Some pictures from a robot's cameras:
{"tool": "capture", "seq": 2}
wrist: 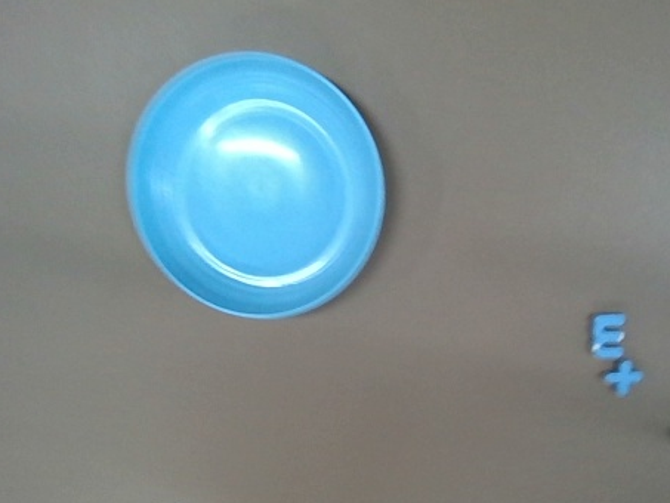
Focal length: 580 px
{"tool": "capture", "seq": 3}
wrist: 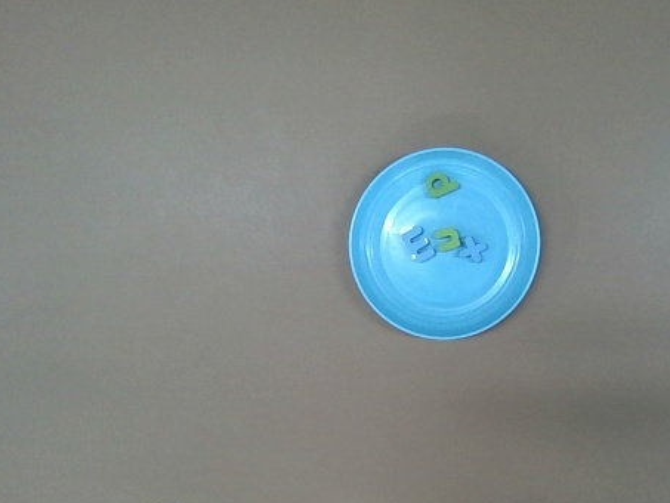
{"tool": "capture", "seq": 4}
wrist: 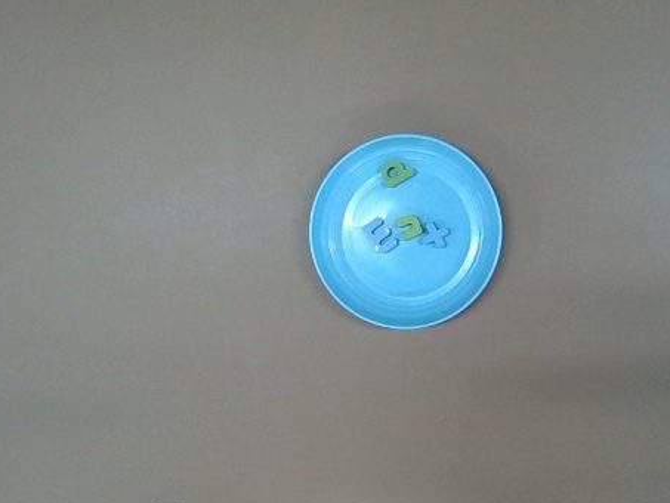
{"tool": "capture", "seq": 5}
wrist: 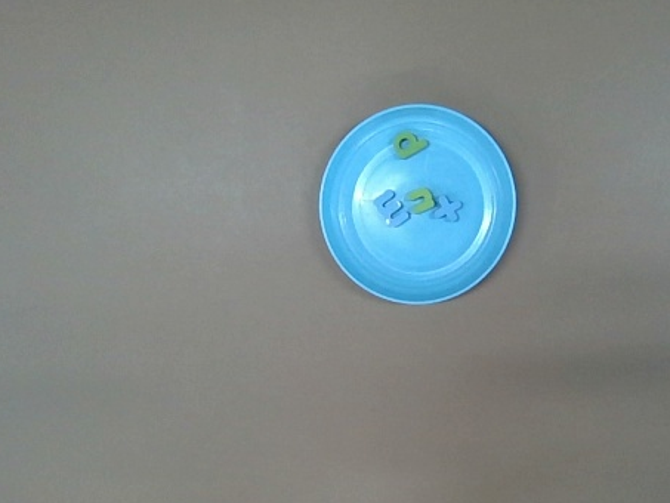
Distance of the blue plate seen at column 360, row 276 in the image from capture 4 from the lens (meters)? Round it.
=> Close to 0.62 m.
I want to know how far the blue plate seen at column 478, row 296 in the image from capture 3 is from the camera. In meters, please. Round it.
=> The depth is 0.62 m.
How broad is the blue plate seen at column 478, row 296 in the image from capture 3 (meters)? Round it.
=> 0.20 m
